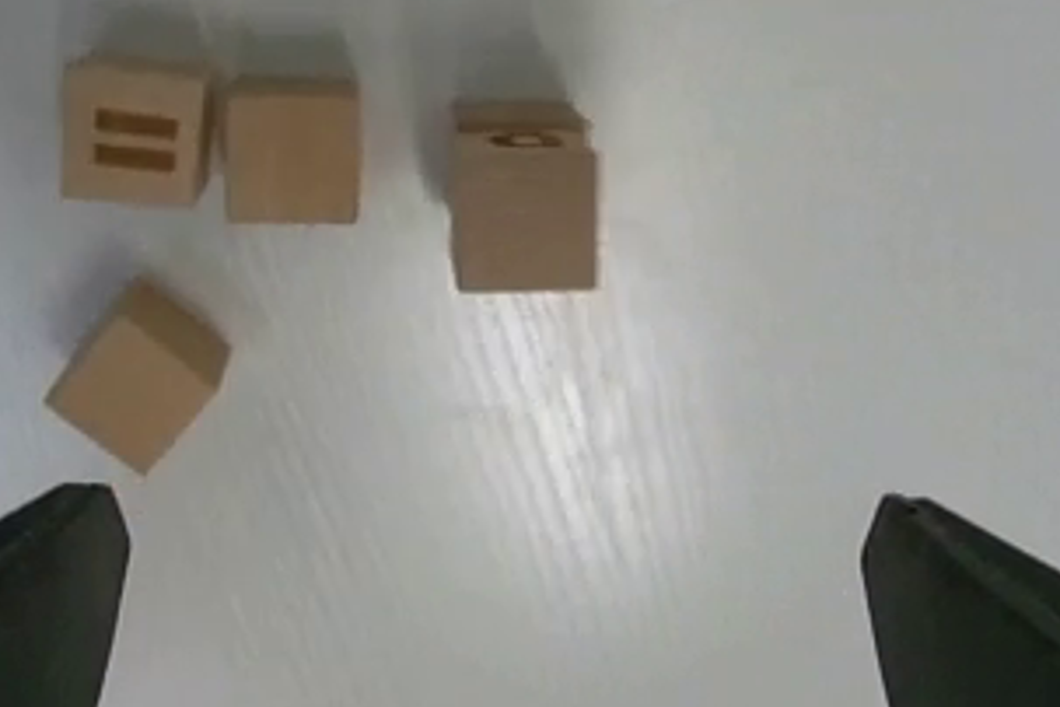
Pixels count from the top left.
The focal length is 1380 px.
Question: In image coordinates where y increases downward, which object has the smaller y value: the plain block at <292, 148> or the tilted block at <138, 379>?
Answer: the plain block

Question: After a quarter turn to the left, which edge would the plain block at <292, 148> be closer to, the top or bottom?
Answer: bottom

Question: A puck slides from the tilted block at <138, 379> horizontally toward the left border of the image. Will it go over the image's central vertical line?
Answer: no

